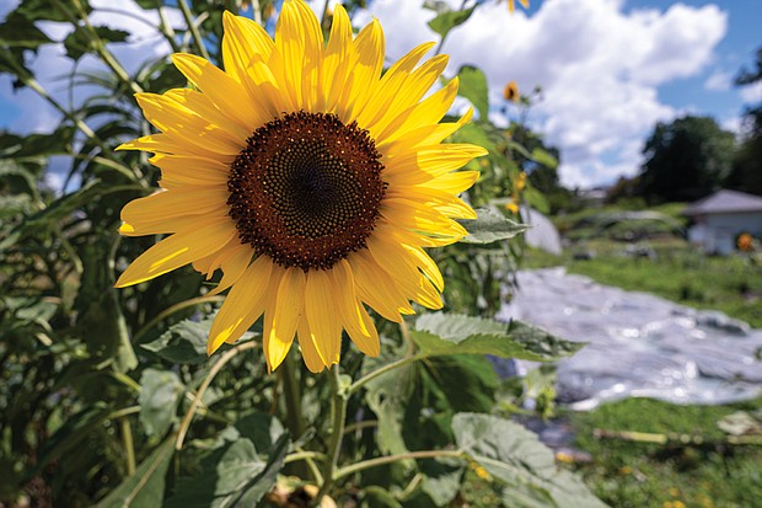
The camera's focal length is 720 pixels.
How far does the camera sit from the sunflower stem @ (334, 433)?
roughly 0.43 meters
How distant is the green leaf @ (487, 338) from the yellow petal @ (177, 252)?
roughly 0.17 meters
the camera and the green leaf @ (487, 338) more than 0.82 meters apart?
no
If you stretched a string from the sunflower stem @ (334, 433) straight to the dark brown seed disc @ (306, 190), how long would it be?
roughly 0.15 meters
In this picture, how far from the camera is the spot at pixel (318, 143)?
roughly 0.37 meters
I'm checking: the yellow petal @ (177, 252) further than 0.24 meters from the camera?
yes
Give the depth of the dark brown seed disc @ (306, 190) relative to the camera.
roughly 0.37 meters
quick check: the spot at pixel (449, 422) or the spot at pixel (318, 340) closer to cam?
the spot at pixel (318, 340)
